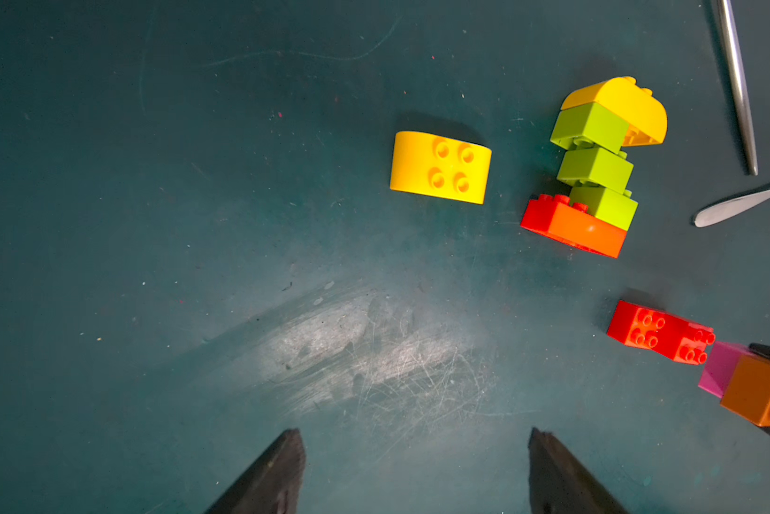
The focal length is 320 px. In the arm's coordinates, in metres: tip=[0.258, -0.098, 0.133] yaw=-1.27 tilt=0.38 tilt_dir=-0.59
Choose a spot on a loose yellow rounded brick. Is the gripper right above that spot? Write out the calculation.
Loose yellow rounded brick: at (439, 167)
Going straight down, the gripper lands at: (363, 308)
Error right in the image ≈ 0.045 m
Error up in the image ≈ 0.084 m
Image right, in the arm's axes = (cos(yaw), sin(yaw)) = (cos(-1.27), sin(-1.27)) = (0.296, -0.955)
Image up, in the arm's axes = (-sin(yaw), cos(yaw)) = (0.955, 0.296)
Move = error right * image right + error up * image up = 0.045 * (0.296, -0.955) + 0.084 * (0.955, 0.296) = (0.094, -0.018) m
New position = tip + move = (0.258, -0.098) + (0.094, -0.018) = (0.352, -0.116) m
Length of the move = sqrt(0.094^2 + (-0.018)^2) = 0.096 m
Lined up (within 0.02 m)? 0.096 >= 0.02, so no
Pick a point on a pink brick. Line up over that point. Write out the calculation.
Pink brick: at (721, 365)
Going straight down, the gripper lands at: (363, 308)
Error right in the image ≈ 0.226 m
Error up in the image ≈ -0.035 m
Image right, in the arm's axes = (cos(yaw), sin(yaw)) = (cos(-1.27), sin(-1.27)) = (0.296, -0.955)
Image up, in the arm's axes = (-sin(yaw), cos(yaw)) = (0.955, 0.296)
Move = error right * image right + error up * image up = 0.226 * (0.296, -0.955) + (-0.035) * (0.955, 0.296) = (0.033, -0.226) m
New position = tip + move = (0.258, -0.098) + (0.033, -0.226) = (0.291, -0.324) m
Length of the move = sqrt(0.033^2 + (-0.226)^2) = 0.228 m
Lined up before moving (within 0.02 m)? 0.228 >= 0.02, so no
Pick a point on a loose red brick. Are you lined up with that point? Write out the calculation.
Loose red brick: at (660, 338)
Going straight down, the gripper lands at: (363, 308)
Error right in the image ≈ 0.246 m
Error up in the image ≈ -0.043 m
Image right, in the arm's axes = (cos(yaw), sin(yaw)) = (cos(-1.27), sin(-1.27)) = (0.296, -0.955)
Image up, in the arm's axes = (-sin(yaw), cos(yaw)) = (0.955, 0.296)
Move = error right * image right + error up * image up = 0.246 * (0.296, -0.955) + (-0.043) * (0.955, 0.296) = (0.032, -0.248) m
New position = tip + move = (0.258, -0.098) + (0.032, -0.248) = (0.290, -0.346) m
Length of the move = sqrt(0.032^2 + (-0.248)^2) = 0.250 m
Lined up (within 0.02 m)? 0.250 >= 0.02, so no
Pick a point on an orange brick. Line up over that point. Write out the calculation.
Orange brick: at (766, 393)
Going straight down, the gripper lands at: (363, 308)
Error right in the image ≈ 0.216 m
Error up in the image ≈ -0.036 m
Image right, in the arm's axes = (cos(yaw), sin(yaw)) = (cos(-1.27), sin(-1.27)) = (0.296, -0.955)
Image up, in the arm's axes = (-sin(yaw), cos(yaw)) = (0.955, 0.296)
Move = error right * image right + error up * image up = 0.216 * (0.296, -0.955) + (-0.036) * (0.955, 0.296) = (0.030, -0.217) m
New position = tip + move = (0.258, -0.098) + (0.030, -0.217) = (0.288, -0.315) m
Length of the move = sqrt(0.030^2 + (-0.217)^2) = 0.219 m
Lined up before moving (within 0.02 m)? 0.219 >= 0.02, so no
